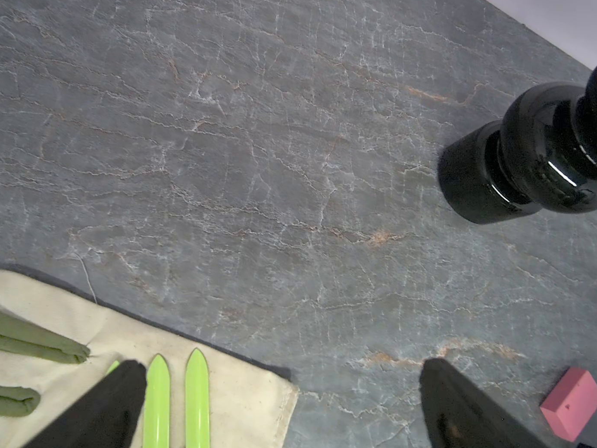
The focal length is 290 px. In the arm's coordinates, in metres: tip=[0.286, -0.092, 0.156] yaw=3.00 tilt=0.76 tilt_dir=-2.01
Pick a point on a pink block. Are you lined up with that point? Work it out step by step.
Pink block: at (573, 400)
Going straight down, the gripper lands at: (228, 325)
Error right in the image ≈ 0.321 m
Error up in the image ≈ -0.071 m
Image right, in the arm's axes = (cos(yaw), sin(yaw)) = (cos(3.00), sin(3.00)) = (-0.990, 0.141)
Image up, in the arm's axes = (-sin(yaw), cos(yaw)) = (-0.141, -0.990)
Move = error right × image right + error up × image up = 0.321 × (-0.990, 0.141) + (-0.071) × (-0.141, -0.990) = (-0.308, 0.116) m
Goal = tip + move = (0.286, -0.092) + (-0.308, 0.116) = (-0.022, 0.024) m
Length of the move = √((-0.308)² + 0.116²) = 0.329 m
Lined up (within 0.02 m)? 0.329 ≥ 0.02, so no
